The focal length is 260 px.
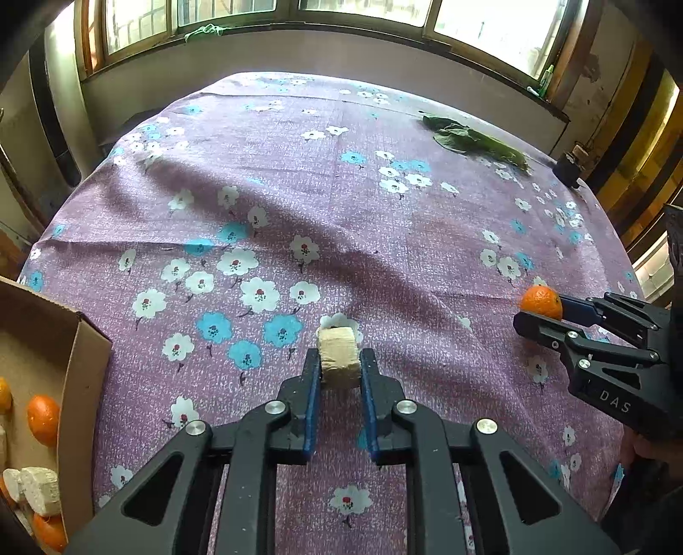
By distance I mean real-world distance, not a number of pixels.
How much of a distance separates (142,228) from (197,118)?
0.744 feet

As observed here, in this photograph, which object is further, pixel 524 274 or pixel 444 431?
pixel 524 274

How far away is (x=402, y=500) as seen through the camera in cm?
10.1

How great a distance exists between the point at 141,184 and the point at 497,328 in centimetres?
34.1

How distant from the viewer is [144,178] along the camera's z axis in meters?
0.20

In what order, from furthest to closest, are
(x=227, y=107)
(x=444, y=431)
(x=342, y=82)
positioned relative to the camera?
(x=342, y=82) > (x=227, y=107) > (x=444, y=431)

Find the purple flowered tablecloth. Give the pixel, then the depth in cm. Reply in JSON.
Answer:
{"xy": [342, 205], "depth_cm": 20.2}

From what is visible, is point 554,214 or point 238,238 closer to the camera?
point 238,238

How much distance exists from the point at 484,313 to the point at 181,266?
21.6cm

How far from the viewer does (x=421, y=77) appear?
768 mm

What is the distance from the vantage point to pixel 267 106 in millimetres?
304

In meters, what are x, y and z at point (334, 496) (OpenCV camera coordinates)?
(-0.003, 0.104, 0.101)

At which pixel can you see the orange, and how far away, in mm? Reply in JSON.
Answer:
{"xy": [541, 302], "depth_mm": 140}

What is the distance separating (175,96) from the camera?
88.3 centimetres

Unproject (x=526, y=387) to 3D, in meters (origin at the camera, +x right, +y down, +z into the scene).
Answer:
(0.132, 0.071, 0.142)

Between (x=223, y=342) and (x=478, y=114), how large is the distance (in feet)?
4.06

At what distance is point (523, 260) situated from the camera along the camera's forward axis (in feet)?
0.67

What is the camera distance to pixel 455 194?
0.780ft

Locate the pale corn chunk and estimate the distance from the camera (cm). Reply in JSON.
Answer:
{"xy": [337, 357], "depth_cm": 10.9}

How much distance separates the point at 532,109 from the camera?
2.369ft
